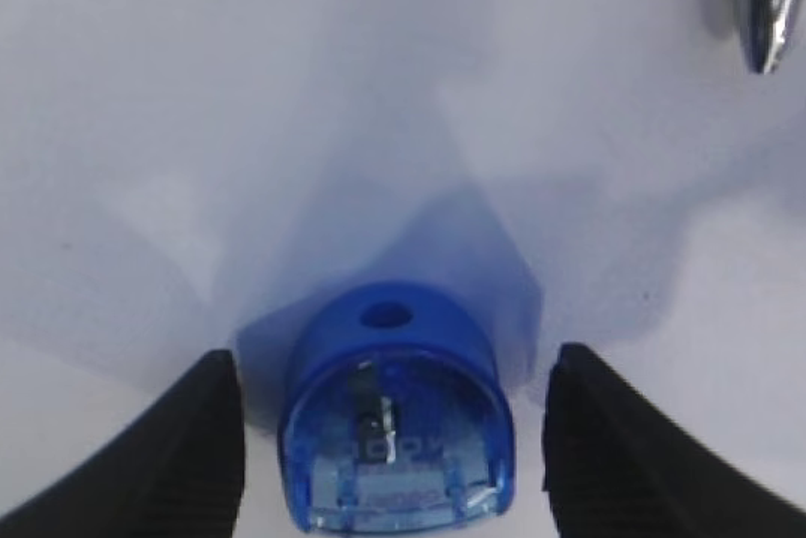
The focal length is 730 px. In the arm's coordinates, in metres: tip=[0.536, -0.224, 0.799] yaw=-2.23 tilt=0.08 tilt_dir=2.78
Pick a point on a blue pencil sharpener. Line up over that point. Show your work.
Blue pencil sharpener: pixel (396, 415)
Spot straight below the gripper: (391, 368)
Offset right in the image: about 0.000 m
Offset up in the image: about 0.004 m
Image right, in the arm's axes = (cos(yaw), sin(yaw)) = (cos(-2.23), sin(-2.23)) = (-0.612, -0.790)
Image up, in the arm's axes = (-sin(yaw), cos(yaw)) = (0.790, -0.612)
Move = offset right * image right + offset up * image up = 0.000 * (-0.612, -0.790) + 0.004 * (0.790, -0.612) = (0.003, -0.002) m
Goal = tip + move = (0.536, -0.224) + (0.003, -0.002) = (0.539, -0.226) m
Distance to move = sqrt(0.003^2 + (-0.002)^2) = 0.004 m
Lined up to begin with (within 0.02 m)? 0.004 < 0.02, so yes
